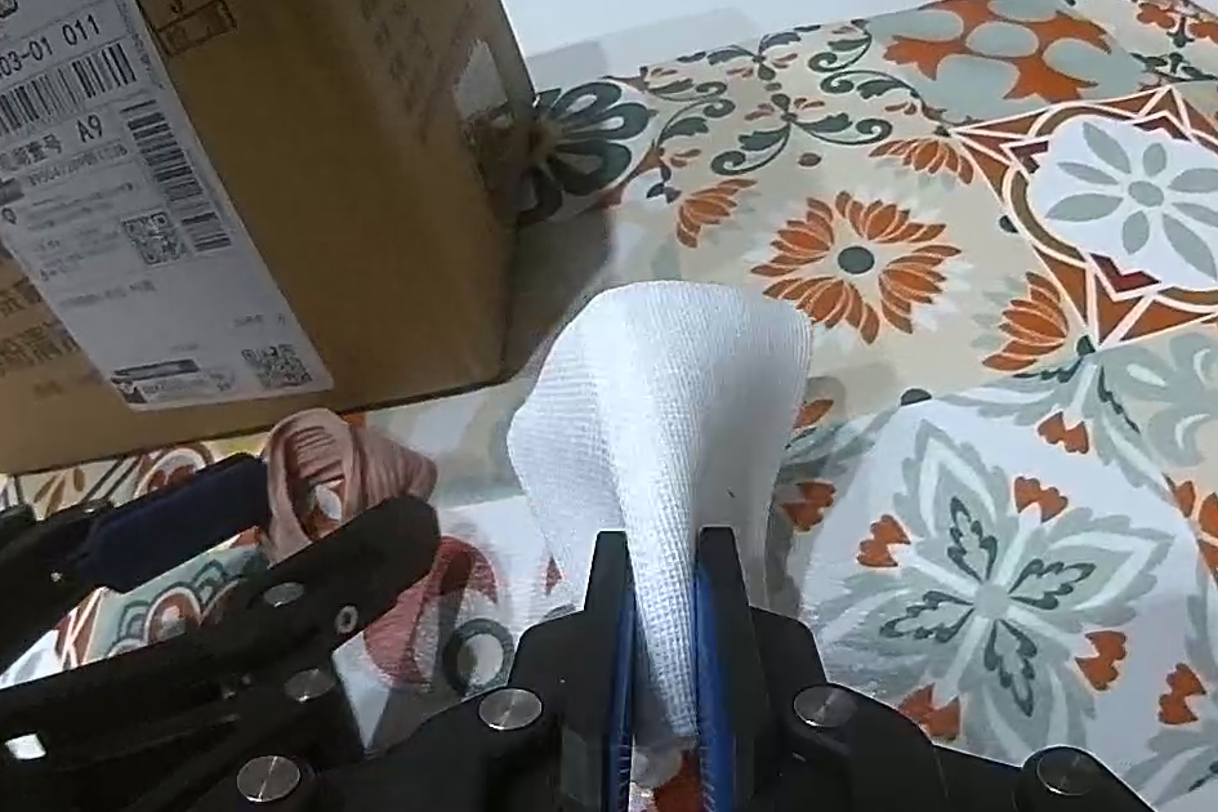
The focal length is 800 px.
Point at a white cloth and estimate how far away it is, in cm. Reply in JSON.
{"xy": [651, 431], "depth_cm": 11.8}
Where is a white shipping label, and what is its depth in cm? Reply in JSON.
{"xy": [43, 93], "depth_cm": 12.0}
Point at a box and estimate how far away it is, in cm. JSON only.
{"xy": [193, 174], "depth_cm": 14.1}
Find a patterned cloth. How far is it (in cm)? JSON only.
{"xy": [1174, 431], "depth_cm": 14.4}
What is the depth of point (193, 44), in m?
0.12
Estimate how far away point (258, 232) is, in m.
0.15
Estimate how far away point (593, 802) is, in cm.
6.6
